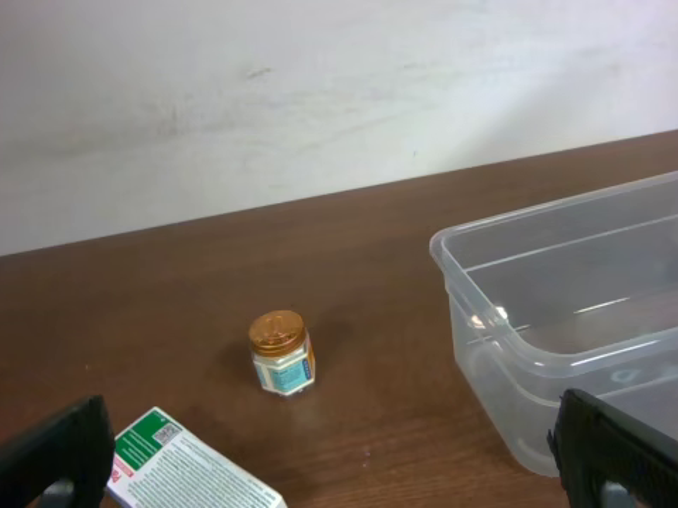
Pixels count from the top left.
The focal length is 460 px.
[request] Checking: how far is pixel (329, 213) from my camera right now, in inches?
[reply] 23.0 inches
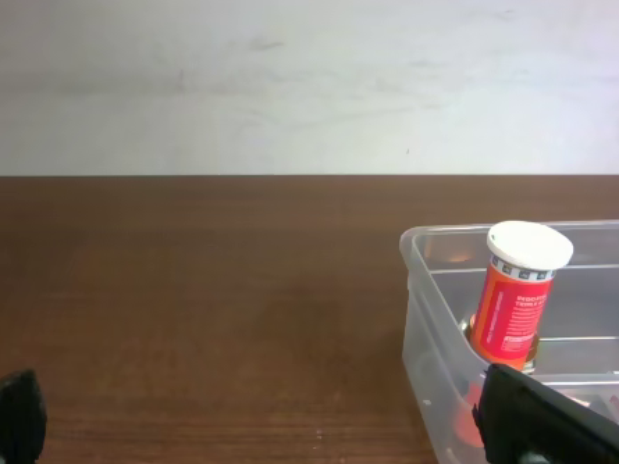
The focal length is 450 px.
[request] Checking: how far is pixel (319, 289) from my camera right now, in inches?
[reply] 16.2 inches
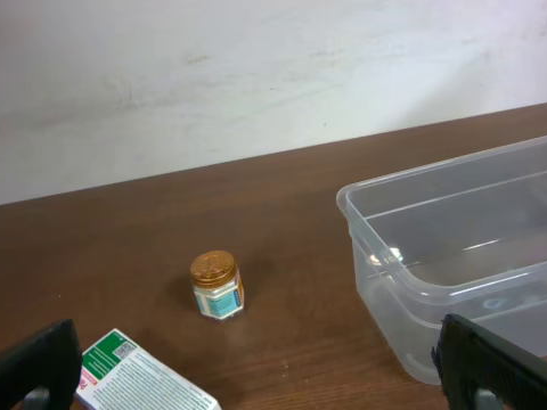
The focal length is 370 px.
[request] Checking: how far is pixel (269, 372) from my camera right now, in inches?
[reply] 11.1 inches
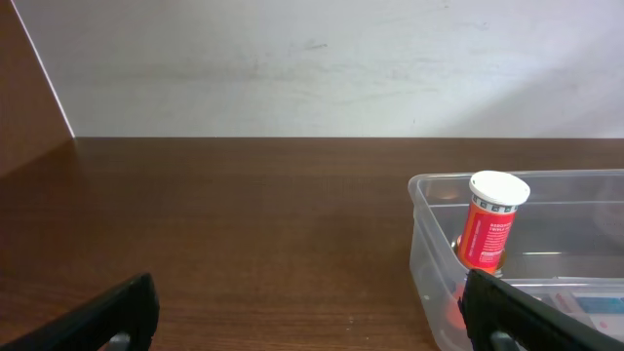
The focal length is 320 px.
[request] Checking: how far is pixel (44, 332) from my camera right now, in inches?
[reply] 2.4 inches
